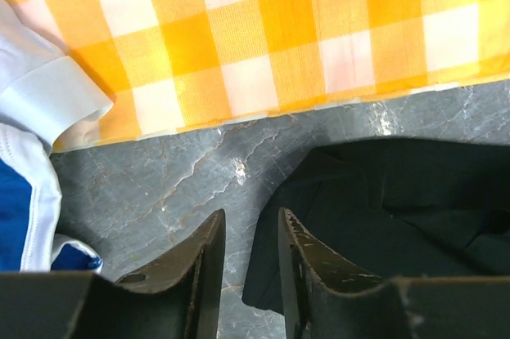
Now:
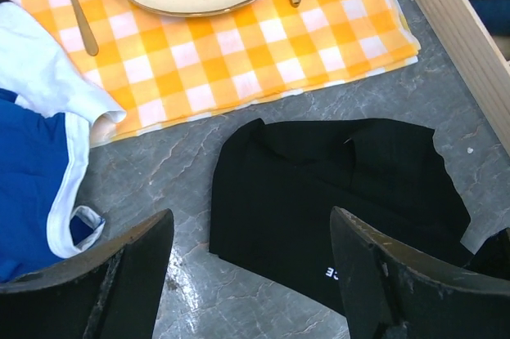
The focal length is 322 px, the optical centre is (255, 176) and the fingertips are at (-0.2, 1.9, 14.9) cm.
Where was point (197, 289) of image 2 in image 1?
[224, 326]
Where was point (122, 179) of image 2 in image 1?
[121, 198]
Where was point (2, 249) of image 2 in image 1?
out of view
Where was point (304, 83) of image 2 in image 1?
[469, 73]
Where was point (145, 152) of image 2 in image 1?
[152, 164]
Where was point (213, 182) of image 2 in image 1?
[259, 217]
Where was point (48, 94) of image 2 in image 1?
out of view
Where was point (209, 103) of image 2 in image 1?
[266, 101]
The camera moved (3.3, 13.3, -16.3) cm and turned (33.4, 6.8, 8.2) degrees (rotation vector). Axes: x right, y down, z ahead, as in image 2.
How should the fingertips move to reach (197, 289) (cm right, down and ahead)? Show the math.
Same point in image 1: (224, 326)
Lens distortion: small
Corrected for the turn = (224, 326) rotated by (-33.4, -6.8, -8.2) degrees = (205, 719)
Shift in y = 719 - 289 = 430 px
Pixels from centre = 719 - 176 = 543 px
Depth = (focal length · move down - pixels from centre · move ahead) / shift = (322 · 13.3 - 543 · (-16.3)) / 430 = (4282.6 - (-8850.9)) / 430 = 13133.5 / 430 = 30.5 cm
Right of the camera = (x - centre x) · depth / focal length = (197 - 255) · 30.5 / 322 = -5.5 cm
Down from the camera = (y - centre y) · depth / focal length = (289 - 176) · 30.5 / 322 = 10.7 cm
Offset = (right, down, depth) - fingertips = (-5.5, 10.7, 30.5) - (-0.2, 1.9, 14.9) = (-5.3, 8.8, 15.6) cm
Is that point where the fingertips would close? no
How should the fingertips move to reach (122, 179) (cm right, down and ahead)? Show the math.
Same point in image 1: (121, 198)
Lens distortion: small
Corrected for the turn = (121, 198) rotated by (-33.4, -6.8, -8.2) degrees = (48, 465)
Shift in y = 465 - 179 = 286 px
Pixels from centre = 465 - 176 = 289 px
Depth = (focal length · move down - pixels from centre · move ahead) / shift = (322 · 13.3 - 289 · (-16.3)) / 286 = (4282.6 - (-4710.7)) / 286 = 8993.3 / 286 = 31.4 cm
Right of the camera = (x - centre x) · depth / focal length = (122 - 255) · 31.4 / 322 = -13.0 cm
Down from the camera = (y - centre y) · depth / focal length = (179 - 176) · 31.4 / 322 = 0.3 cm
Offset = (right, down, depth) - fingertips = (-13.0, 0.3, 31.4) - (-0.2, 1.9, 14.9) = (-12.8, -1.6, 16.5) cm
Is that point where the fingertips would close? no
